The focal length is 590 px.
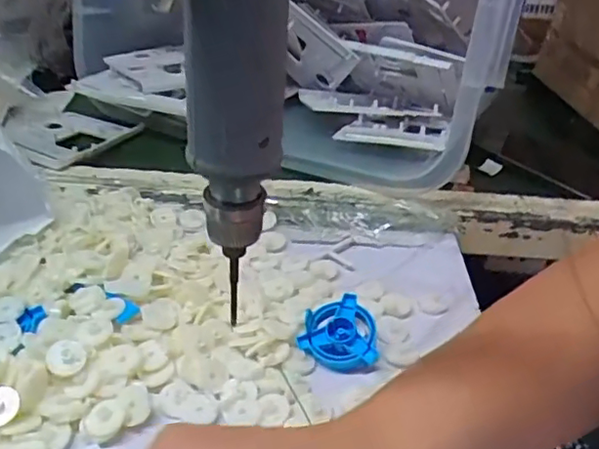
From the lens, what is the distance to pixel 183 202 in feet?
1.871

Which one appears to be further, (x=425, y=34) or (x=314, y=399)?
(x=425, y=34)

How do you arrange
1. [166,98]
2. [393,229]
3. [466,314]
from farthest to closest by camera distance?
[166,98]
[393,229]
[466,314]

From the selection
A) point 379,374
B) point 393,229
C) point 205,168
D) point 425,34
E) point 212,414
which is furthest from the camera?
point 425,34

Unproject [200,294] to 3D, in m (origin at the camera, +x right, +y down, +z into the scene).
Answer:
(-0.074, 0.052, 0.443)

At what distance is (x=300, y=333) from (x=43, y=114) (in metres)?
0.481

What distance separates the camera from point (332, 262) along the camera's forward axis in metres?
0.503

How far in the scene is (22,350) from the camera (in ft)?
1.188

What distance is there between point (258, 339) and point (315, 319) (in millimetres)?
42

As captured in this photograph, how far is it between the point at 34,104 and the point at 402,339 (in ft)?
1.766

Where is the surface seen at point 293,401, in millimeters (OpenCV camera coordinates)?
(-4, 112, 374)

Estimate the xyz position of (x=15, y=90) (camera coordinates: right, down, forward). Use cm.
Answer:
(-33.8, -15.9, 69.6)

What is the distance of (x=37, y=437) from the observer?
333mm

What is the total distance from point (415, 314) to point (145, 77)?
42.1 centimetres

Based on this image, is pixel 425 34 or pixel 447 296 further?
pixel 425 34

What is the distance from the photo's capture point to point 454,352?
0.886 feet

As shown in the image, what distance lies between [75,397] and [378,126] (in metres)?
0.444

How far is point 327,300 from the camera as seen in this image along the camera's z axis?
1.523 ft

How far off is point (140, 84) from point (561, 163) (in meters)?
0.495

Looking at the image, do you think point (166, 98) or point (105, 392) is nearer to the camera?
point (105, 392)

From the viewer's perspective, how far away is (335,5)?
72.3 centimetres

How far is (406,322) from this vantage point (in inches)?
17.53

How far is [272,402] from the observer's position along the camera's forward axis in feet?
1.208
